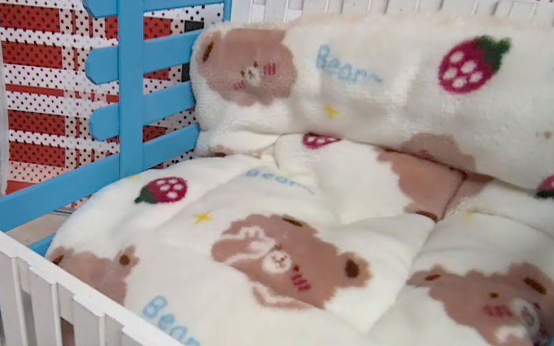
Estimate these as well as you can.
1. how far away is the point at [384, 46] from the camera in this shot
Options: 68.0 cm | 33.0 cm | 16.1 cm
33.0 cm
2. need distance the point at [384, 46] to the point at [434, 209]
Options: 1.0 cm | 2.1 cm | 4.7 cm | 10.3 cm
10.3 cm
3. From the point at [477, 68], how far is the point at [147, 105]?
Options: 21.1 cm | 78.5 cm | 32.7 cm | 50.7 cm
21.1 cm
4. How distant is the point at [213, 54] from the point at [422, 111]?
Options: 32.1 cm | 15.0 cm | 7.0 cm | 68.6 cm
15.0 cm
5. What's the distance from my viewpoint to the point at [477, 68]?
Options: 30.8 cm | 45.5 cm
30.8 cm
